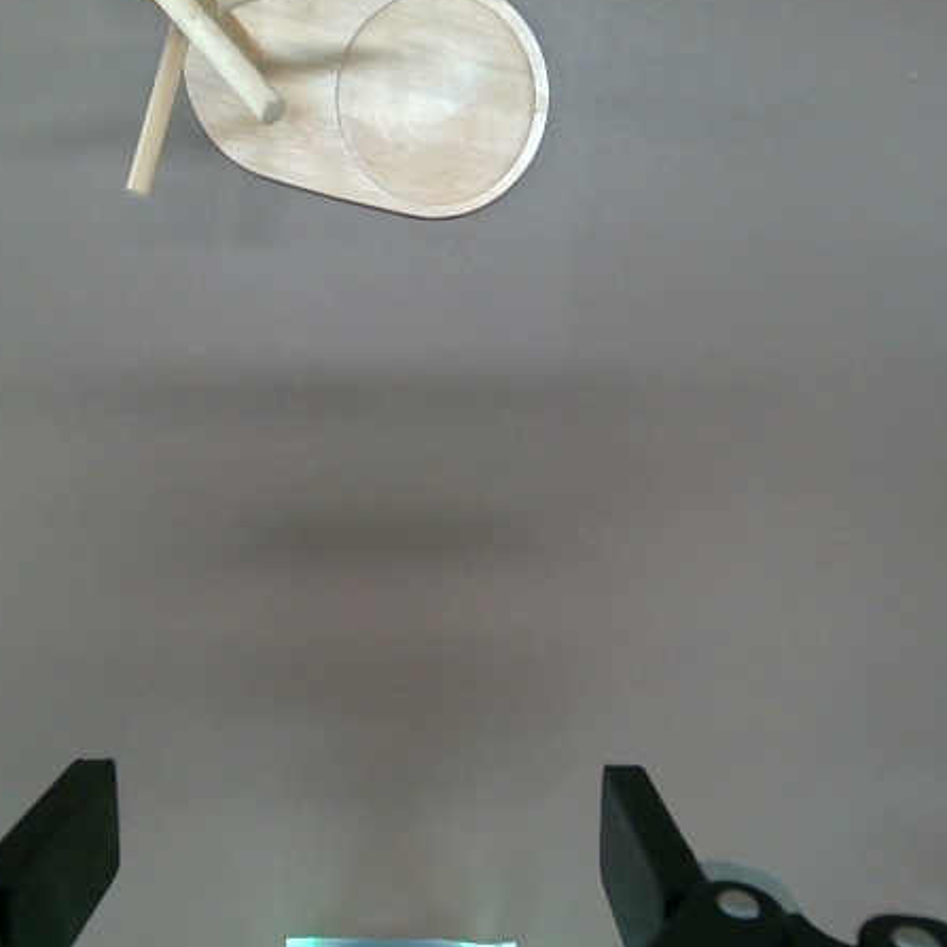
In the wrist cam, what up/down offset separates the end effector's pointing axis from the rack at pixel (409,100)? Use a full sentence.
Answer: The up/down offset of the rack at pixel (409,100) from the tool axis, in the end effector's frame, is 25.2 centimeters up.
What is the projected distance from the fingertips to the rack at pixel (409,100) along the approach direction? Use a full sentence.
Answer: The along-axis distance from the fingertips to the rack at pixel (409,100) works out to 34.6 centimeters.
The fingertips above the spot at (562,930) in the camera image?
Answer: Yes.
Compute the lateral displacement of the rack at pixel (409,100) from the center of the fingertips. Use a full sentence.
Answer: The lateral move that lines the hand up with the rack at pixel (409,100) is 0.6 centimeters to the right.
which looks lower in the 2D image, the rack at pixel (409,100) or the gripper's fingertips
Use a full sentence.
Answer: In the 2D image, the gripper's fingertips appear lower than the rack at pixel (409,100).
